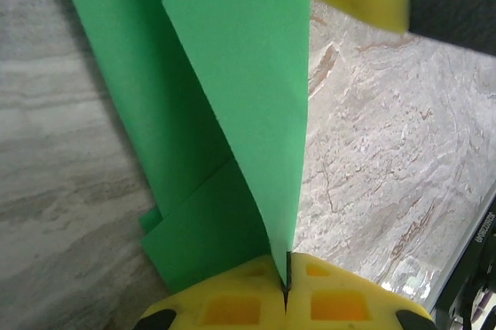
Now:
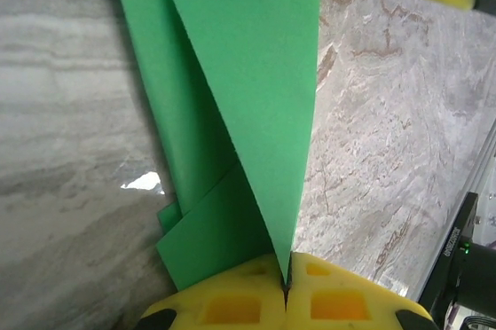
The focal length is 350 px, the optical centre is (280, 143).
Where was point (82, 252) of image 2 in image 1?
[69, 266]
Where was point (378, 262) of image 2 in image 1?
[393, 253]
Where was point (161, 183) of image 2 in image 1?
[143, 199]
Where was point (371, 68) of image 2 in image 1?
[381, 62]
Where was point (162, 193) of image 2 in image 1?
[145, 208]
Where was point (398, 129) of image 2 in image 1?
[417, 120]
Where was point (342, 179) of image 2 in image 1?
[347, 177]
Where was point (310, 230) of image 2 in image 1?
[311, 228]
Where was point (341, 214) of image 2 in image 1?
[347, 210]
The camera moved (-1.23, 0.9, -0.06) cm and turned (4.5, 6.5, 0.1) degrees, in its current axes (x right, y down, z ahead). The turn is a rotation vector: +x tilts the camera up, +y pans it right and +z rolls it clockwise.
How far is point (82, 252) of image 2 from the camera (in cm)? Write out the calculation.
Same point in image 1: (69, 266)
Lens distortion: small
Corrected for the turn = (69, 266) rotated by (-4.5, -6.5, -0.1) degrees = (2, 310)
Disparity in x = 2 - 82 = -80 px
Pixels from centre = 2 - 280 = -278 px
Depth = (focal length * move right - pixels from centre * move ahead) / disparity = (350 * (-1.23) - (-278) * (-0.06)) / (-80) = (-430.5 - 16.68) / (-80) = -447.18 / (-80) = 5.6 cm
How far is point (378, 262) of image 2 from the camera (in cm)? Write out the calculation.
Same point in image 1: (393, 253)
Lens distortion: small
Corrected for the turn = (393, 253) rotated by (-4.5, -6.5, -0.1) degrees = (353, 280)
Disparity in x = 353 - 378 = -25 px
Pixels from centre = 353 - 280 = 73 px
Depth = (focal length * move right - pixels from centre * move ahead) / disparity = (350 * (-1.23) - 73 * (-0.06)) / (-25) = (-430.5 - (-4.38)) / (-25) = -426.12 / (-25) = 17.0 cm
